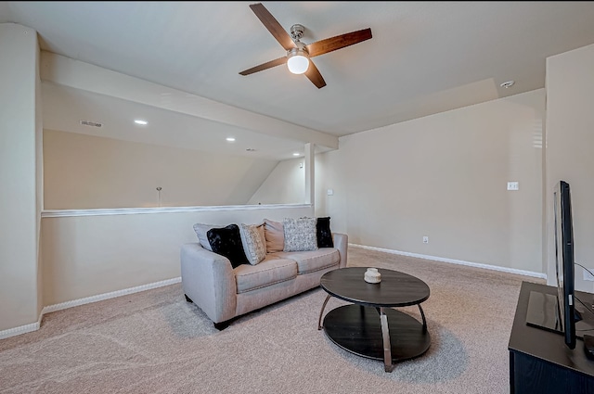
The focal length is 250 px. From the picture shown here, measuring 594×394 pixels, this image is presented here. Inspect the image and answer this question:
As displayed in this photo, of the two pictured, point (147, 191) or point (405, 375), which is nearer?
point (405, 375)

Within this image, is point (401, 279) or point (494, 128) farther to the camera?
point (494, 128)

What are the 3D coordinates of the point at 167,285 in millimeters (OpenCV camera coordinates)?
(-1564, 1065, 3029)

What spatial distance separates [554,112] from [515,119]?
1047 mm

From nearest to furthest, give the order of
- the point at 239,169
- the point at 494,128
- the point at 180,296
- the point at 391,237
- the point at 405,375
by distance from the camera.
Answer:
the point at 405,375, the point at 180,296, the point at 494,128, the point at 391,237, the point at 239,169

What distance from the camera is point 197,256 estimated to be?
2203mm

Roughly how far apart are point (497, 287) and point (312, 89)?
314 cm

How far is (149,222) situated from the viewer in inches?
117

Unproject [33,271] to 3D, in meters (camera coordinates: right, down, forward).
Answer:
(-2.11, 0.60, 2.01)

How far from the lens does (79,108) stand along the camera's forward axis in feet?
9.51

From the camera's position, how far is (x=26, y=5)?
388 mm

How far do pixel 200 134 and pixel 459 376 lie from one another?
4.16m

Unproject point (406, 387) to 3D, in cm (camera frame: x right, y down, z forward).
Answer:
(61, 107, 141)

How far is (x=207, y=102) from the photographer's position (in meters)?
3.27

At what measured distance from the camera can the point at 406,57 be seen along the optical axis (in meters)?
2.36

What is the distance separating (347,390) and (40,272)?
2697 millimetres

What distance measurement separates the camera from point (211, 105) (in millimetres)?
3311

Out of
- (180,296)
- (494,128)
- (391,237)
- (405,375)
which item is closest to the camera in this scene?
(405,375)

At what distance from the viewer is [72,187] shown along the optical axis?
4.27 m

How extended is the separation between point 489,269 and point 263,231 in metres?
3.22

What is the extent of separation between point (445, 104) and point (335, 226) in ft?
10.3

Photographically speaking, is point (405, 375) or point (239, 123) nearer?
point (405, 375)

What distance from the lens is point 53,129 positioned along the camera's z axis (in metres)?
3.62
